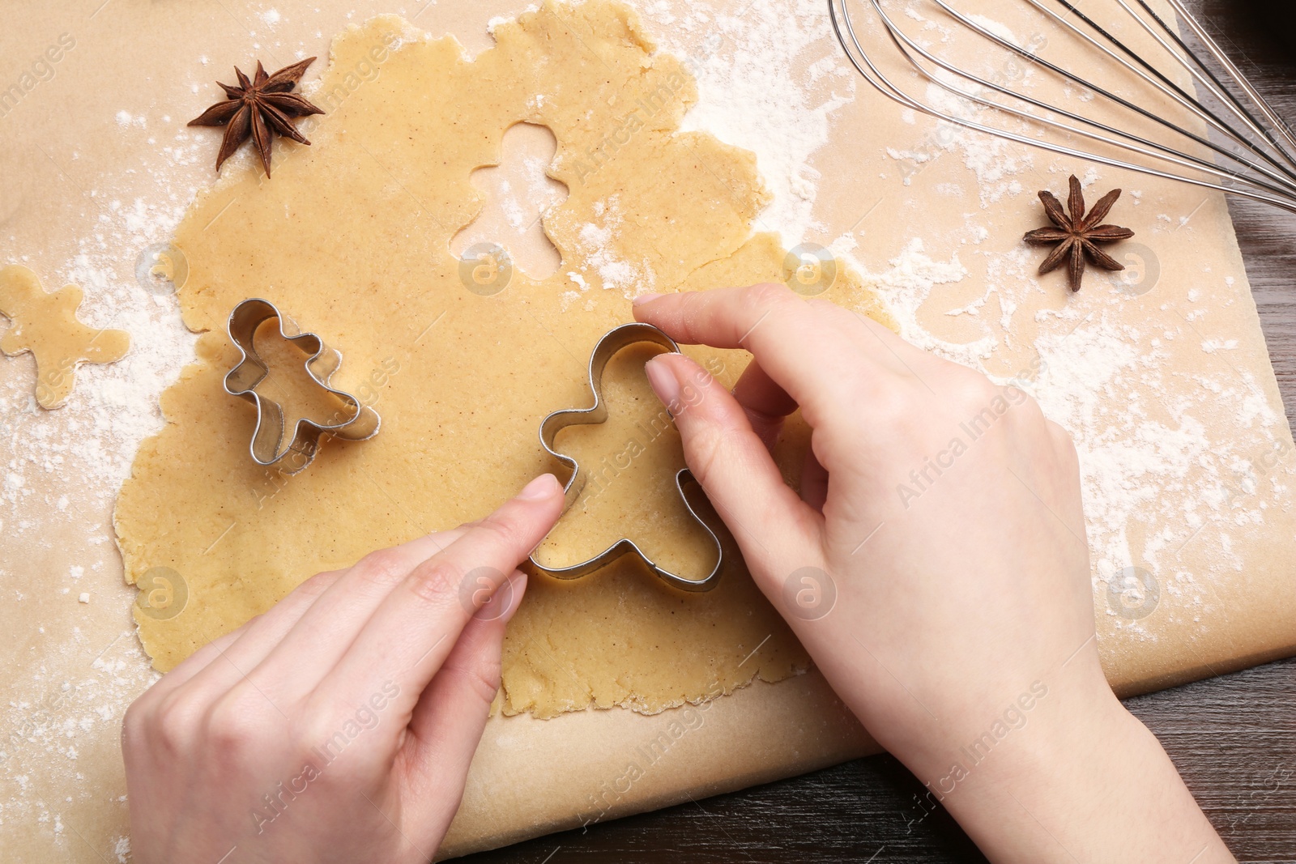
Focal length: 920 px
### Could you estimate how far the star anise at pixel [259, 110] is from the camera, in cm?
Its depth is about 28.0 centimetres.

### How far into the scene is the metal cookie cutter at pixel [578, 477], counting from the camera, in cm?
The camera is 25.8 centimetres from the metal cookie cutter at pixel [578, 477].

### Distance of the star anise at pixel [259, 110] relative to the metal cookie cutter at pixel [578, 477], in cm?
~15.0 centimetres

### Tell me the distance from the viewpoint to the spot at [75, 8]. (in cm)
Estimated at 29.6 centimetres.

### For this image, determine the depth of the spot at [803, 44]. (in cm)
It's about 29.9 centimetres away.

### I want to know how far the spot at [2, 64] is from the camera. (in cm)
29.5 centimetres or so.

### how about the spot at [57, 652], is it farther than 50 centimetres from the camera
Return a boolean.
false

